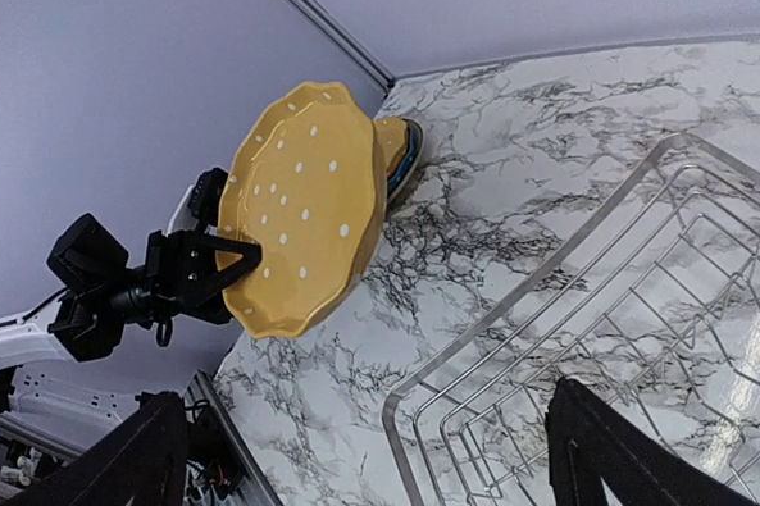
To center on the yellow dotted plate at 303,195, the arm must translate left.
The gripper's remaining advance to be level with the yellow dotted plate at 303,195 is 22.6 cm.
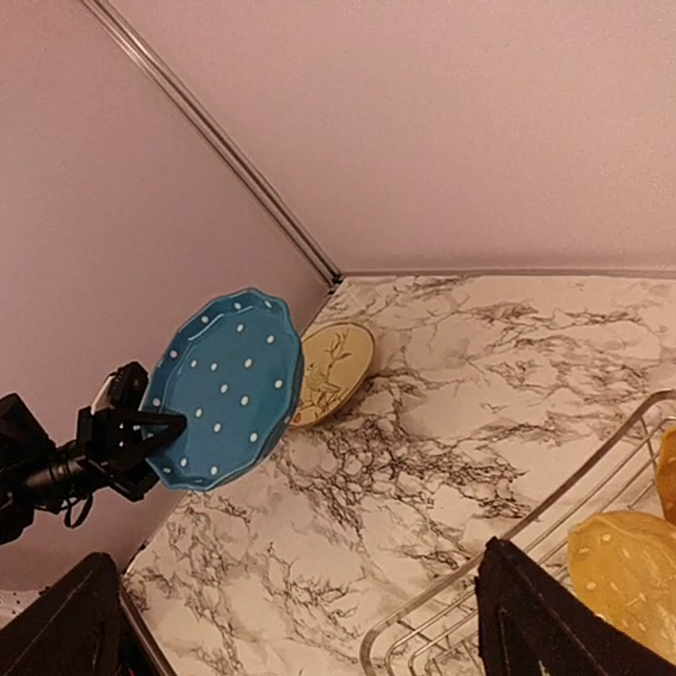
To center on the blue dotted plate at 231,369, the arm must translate left.
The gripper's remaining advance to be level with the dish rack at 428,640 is 15.2 cm.
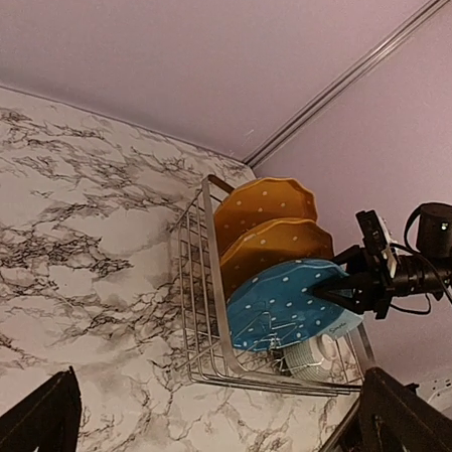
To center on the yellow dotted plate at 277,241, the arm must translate right.
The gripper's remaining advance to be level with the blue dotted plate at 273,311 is 28.8 cm.
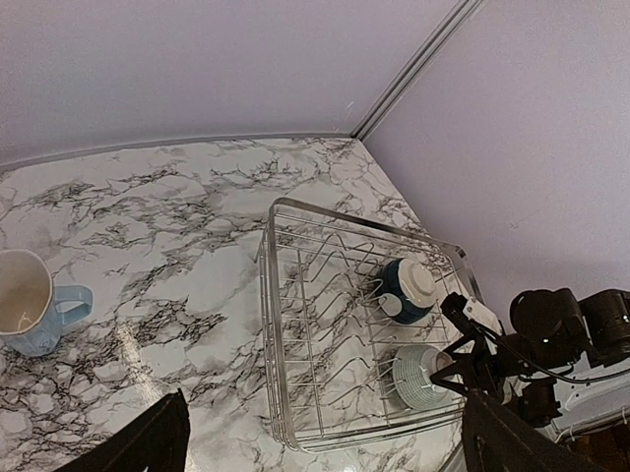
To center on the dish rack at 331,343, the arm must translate right.
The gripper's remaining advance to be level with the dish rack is 30.8 cm.
